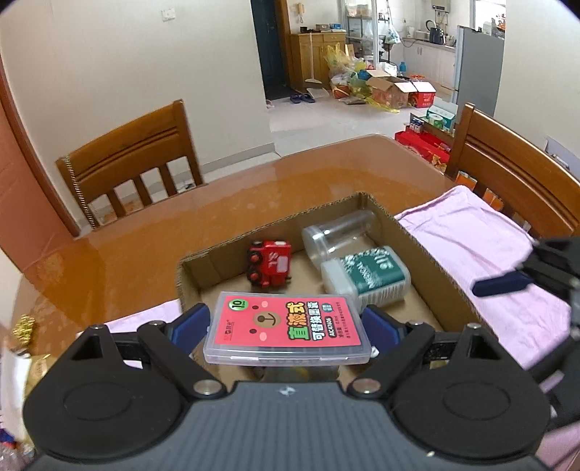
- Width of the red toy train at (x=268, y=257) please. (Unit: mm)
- Roughly 45 millimeters
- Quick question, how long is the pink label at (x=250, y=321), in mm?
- Roughly 71 millimeters
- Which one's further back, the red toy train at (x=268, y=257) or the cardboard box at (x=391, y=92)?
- The cardboard box
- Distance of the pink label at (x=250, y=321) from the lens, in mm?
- Roughly 137 millimeters
